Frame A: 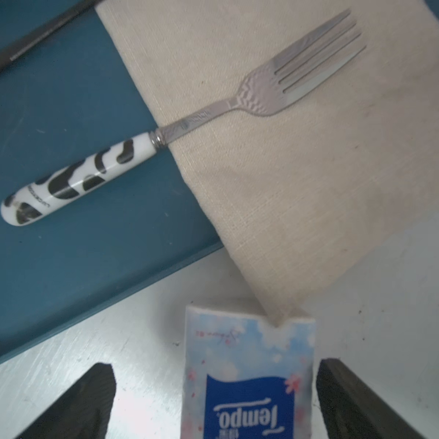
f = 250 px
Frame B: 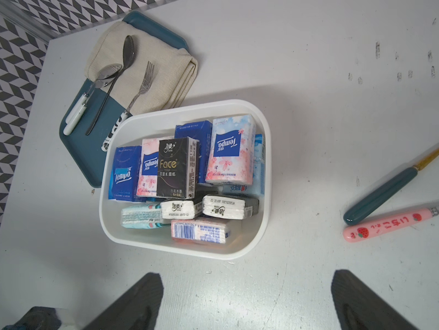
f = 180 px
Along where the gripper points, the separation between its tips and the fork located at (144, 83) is 11.8 inches.
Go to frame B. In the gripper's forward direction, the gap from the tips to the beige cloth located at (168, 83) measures 10.7 inches.
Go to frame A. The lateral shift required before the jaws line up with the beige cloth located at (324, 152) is 2.3 inches to the right.
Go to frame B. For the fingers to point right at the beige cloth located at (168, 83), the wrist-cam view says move up.
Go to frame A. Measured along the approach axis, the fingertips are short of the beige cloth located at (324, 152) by 2.4 inches.
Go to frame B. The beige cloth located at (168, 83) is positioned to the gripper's left.
